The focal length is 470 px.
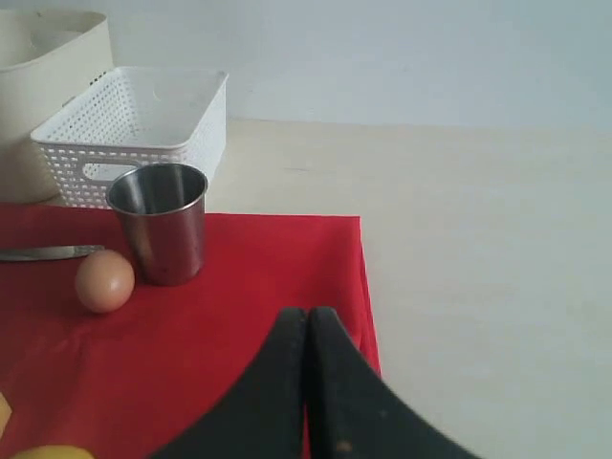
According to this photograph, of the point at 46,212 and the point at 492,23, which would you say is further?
the point at 492,23

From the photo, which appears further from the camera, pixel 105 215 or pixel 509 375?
pixel 105 215

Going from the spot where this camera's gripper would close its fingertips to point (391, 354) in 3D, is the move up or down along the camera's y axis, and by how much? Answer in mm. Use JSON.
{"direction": "down", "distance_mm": 75}

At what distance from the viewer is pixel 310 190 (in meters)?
0.53

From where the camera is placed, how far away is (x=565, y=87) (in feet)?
2.05

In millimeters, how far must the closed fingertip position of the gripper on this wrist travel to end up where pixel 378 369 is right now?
239

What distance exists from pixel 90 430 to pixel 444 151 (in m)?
0.49

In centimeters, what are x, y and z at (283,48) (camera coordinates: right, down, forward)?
(-2.7, -21.5, 62.7)

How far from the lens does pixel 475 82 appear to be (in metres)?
0.63

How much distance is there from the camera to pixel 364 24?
600mm

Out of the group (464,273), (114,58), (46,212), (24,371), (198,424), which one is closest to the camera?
(198,424)

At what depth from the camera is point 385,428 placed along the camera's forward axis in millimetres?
68

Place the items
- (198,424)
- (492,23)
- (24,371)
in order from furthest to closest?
(492,23), (24,371), (198,424)

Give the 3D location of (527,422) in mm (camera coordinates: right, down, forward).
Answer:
(145, 137, 309)

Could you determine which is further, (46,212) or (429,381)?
(46,212)

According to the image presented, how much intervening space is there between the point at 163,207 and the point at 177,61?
311 millimetres

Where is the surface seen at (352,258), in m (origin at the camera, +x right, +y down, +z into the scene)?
(0.042, 0.042, 0.411)

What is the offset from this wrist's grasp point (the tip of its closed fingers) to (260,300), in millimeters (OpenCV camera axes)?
(-35, 41, 263)

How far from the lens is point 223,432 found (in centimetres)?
6.6

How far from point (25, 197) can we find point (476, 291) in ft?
1.48

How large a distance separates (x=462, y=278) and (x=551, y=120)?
35.9cm

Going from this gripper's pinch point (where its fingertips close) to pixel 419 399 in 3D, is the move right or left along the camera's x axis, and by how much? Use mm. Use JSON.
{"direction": "right", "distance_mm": 79}

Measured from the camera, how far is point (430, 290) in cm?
40.6

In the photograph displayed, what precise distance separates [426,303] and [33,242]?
0.36 meters

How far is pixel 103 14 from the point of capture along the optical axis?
0.59 m

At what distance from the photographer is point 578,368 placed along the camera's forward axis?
1.125ft

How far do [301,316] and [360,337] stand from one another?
0.25m
